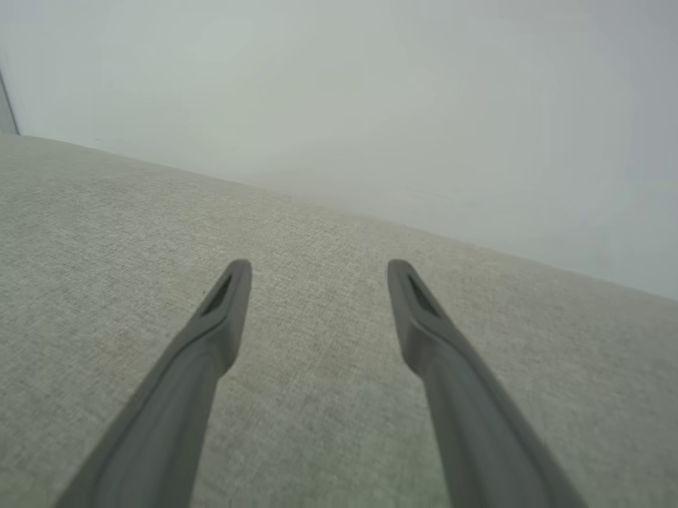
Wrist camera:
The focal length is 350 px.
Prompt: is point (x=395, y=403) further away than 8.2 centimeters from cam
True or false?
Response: True.

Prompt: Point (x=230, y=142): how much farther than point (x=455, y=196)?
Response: 7.9 centimeters.

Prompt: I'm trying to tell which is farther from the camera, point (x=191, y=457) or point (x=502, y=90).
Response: Point (x=502, y=90).

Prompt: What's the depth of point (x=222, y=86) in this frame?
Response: 48.8 centimeters.

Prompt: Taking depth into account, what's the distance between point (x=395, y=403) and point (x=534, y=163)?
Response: 37.5 centimeters.

